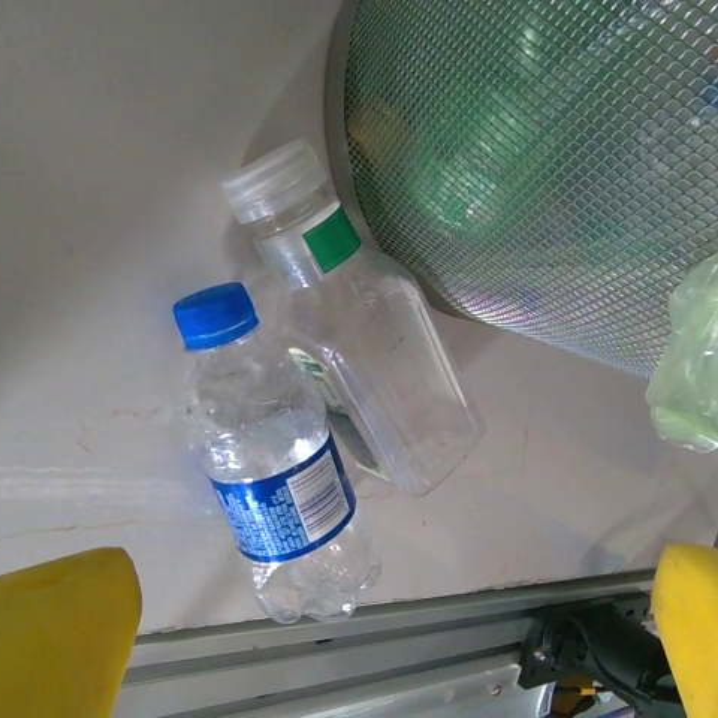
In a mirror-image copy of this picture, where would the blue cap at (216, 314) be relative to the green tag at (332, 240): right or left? right
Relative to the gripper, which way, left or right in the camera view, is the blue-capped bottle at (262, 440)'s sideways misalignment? left
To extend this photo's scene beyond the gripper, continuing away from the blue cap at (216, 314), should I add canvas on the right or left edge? right
